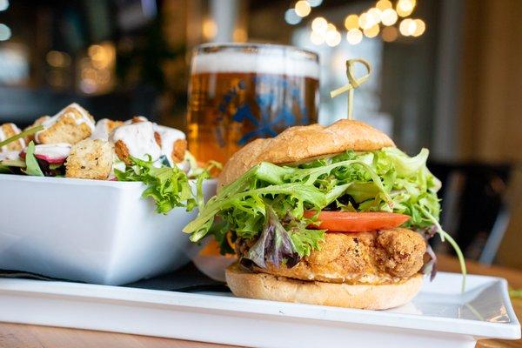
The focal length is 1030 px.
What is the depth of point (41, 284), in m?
0.54
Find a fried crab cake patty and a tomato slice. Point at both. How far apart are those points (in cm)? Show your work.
Fried crab cake patty: at (356, 257), depth ≈ 55.6 cm
Tomato slice: at (356, 221), depth ≈ 56.1 cm
Difference across the image ≈ 1.9 cm
Depth difference = 56.1 - 55.6 = 0.5 cm
Total distance = √(difference across the image² + depth difference²) = √(1.9² + 0.5²) = 2.0 cm
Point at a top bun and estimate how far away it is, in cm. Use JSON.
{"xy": [304, 145], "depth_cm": 56.2}
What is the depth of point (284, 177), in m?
0.56
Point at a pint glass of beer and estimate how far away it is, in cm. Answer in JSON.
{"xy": [247, 96], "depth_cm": 71.1}
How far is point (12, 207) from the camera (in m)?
0.55
